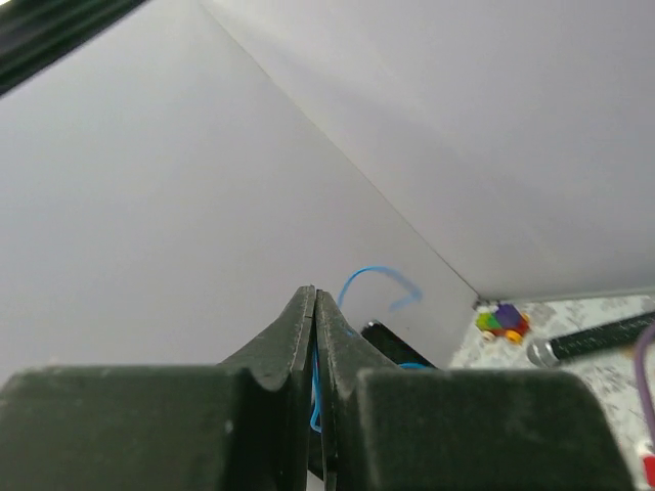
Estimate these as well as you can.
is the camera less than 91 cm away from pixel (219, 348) Yes.
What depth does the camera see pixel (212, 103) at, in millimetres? The camera is 792 mm from pixel (212, 103).
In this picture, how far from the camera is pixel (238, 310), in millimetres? Looks like 741 mm.
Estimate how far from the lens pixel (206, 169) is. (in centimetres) Roughly 76.2 cm.
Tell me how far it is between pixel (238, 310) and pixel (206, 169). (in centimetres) Around 27.4 cm.
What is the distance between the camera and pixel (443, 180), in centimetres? 80.4 cm from the camera.
